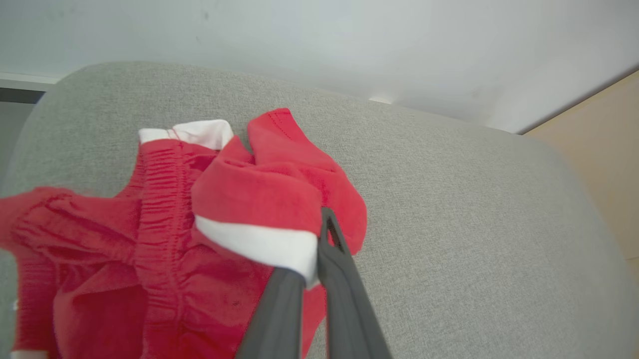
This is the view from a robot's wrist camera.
Query: Which one is closer up, the surface at (365, 21) or the surface at (541, 345)?
Result: Closer: the surface at (541, 345)
Query: Quick one: depth of the surface at (115, 95)?
Result: Maybe 189 millimeters.
Query: Find the distance between the surface at (541, 345) and the surface at (451, 173).
Result: It comes to 181 millimeters.
Query: Which is closer: the surface at (471, 279), the surface at (451, 173)?
Result: That would be the surface at (471, 279).
Query: Which would the camera see as farther away: the surface at (300, 44) or the surface at (572, 285)?
Result: The surface at (300, 44).
